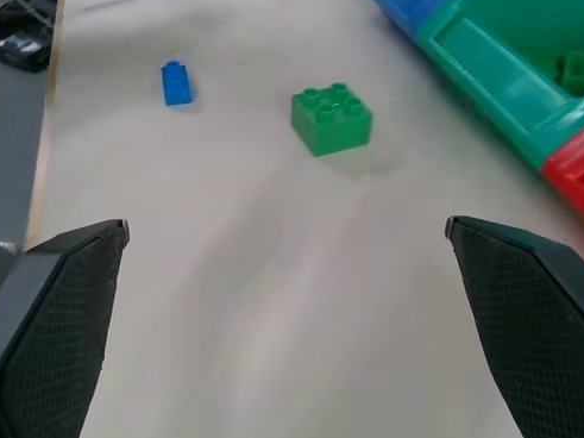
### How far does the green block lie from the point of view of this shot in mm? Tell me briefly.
The green block sits about 234 millimeters away.

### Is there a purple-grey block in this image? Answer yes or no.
no

